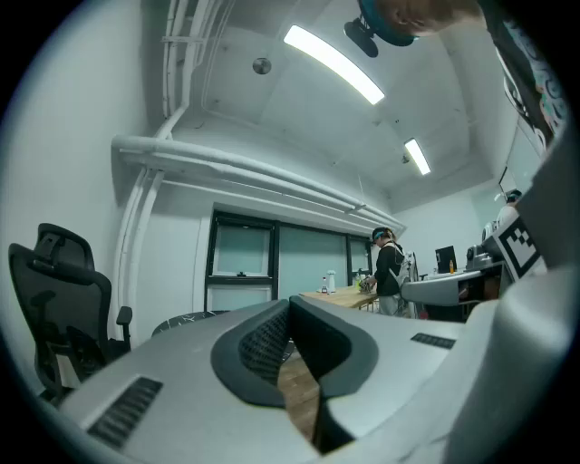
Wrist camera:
Work out which of the spot at pixel (413,244) and the spot at pixel (413,266) is closer to the camera. Tell me briefly.
Answer: The spot at pixel (413,266), I think.
camera to the spot at pixel (177,146) distance pls
Tell me briefly.
Answer: Maybe 0.84 m.
How much more distant from the viewpoint is the spot at pixel (351,212) than the spot at pixel (183,120)? Tell me briefly.
Answer: About 0.98 m further away.
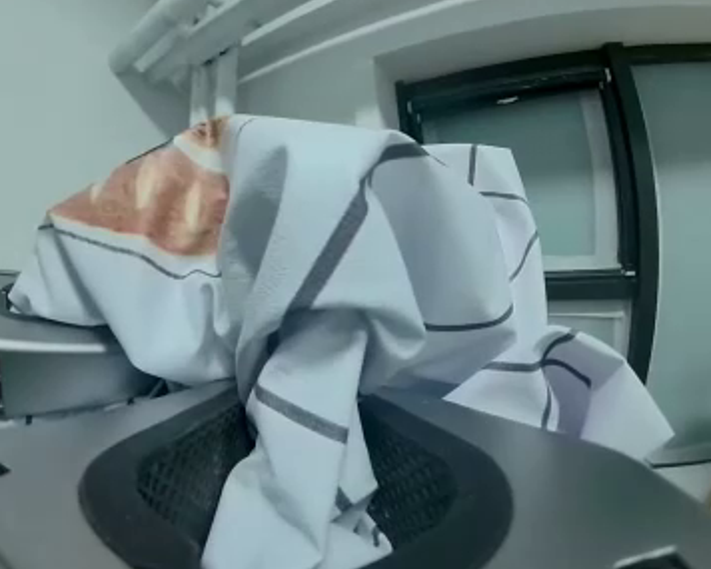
camera to the spot at pixel (262,46) distance pls
Tell me briefly.
Answer: Maybe 1.03 m.
